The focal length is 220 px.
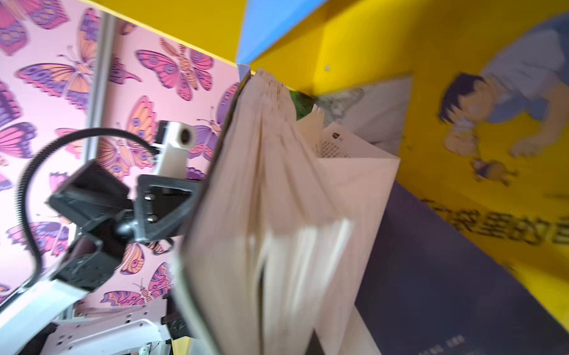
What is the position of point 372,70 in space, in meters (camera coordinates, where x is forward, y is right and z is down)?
(0.266, 0.104, -0.119)

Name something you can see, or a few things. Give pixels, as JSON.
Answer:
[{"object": "pages", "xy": [267, 205]}]

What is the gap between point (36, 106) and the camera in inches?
19.15

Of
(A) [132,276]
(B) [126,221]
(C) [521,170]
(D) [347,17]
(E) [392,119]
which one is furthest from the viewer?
(A) [132,276]

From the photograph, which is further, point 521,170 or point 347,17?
point 347,17

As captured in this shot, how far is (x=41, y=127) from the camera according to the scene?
0.50 m

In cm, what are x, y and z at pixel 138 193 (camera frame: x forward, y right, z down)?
(21.0, -14.9, 1.5)

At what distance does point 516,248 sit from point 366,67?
218 millimetres

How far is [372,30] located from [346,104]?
86mm

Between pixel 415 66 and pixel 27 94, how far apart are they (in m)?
0.79

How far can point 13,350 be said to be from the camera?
0.29 meters

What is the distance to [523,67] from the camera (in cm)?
14.8

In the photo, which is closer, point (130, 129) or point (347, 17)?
point (347, 17)

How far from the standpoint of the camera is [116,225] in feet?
0.92

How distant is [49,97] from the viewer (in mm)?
493

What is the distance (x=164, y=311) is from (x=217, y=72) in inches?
23.76

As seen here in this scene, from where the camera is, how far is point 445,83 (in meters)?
0.19

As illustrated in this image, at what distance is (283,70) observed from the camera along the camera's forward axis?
334 millimetres
